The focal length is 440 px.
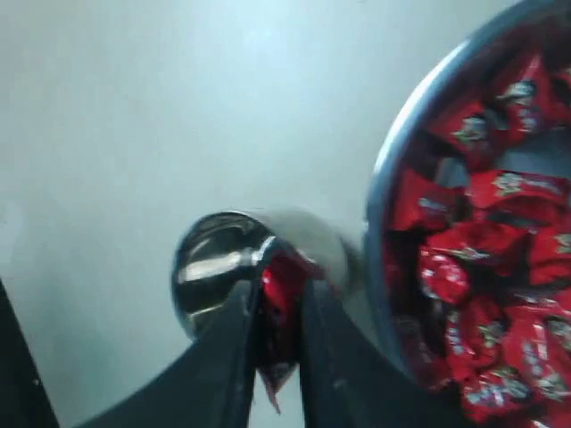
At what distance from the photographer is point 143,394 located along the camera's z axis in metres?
0.067

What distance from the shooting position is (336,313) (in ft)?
0.316

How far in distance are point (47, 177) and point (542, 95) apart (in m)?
0.355

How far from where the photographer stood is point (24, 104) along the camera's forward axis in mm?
384

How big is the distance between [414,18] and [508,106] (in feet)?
0.240

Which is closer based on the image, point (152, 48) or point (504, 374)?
point (504, 374)

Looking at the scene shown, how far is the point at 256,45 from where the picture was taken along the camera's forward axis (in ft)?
0.927

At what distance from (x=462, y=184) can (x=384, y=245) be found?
0.176ft

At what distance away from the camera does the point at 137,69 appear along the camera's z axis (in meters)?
0.327

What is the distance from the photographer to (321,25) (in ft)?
0.863

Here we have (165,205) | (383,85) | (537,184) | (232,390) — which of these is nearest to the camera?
(232,390)

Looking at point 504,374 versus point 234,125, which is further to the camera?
point 234,125

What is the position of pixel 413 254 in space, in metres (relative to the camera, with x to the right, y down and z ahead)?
(0.063, 0.029, 0.216)

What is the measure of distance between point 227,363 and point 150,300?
255 millimetres

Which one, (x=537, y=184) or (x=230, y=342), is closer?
(x=230, y=342)

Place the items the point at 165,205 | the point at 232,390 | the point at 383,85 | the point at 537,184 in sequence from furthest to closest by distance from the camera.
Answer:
the point at 165,205, the point at 383,85, the point at 537,184, the point at 232,390

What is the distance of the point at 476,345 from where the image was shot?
203 mm

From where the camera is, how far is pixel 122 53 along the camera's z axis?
33.4 cm

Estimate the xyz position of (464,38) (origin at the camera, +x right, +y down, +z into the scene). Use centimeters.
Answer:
(9.3, -8.0, 22.8)

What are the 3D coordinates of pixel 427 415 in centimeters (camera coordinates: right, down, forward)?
(2.0, 3.1, 6.2)

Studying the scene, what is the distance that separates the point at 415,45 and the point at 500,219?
4.03 inches

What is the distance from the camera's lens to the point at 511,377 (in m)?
0.195
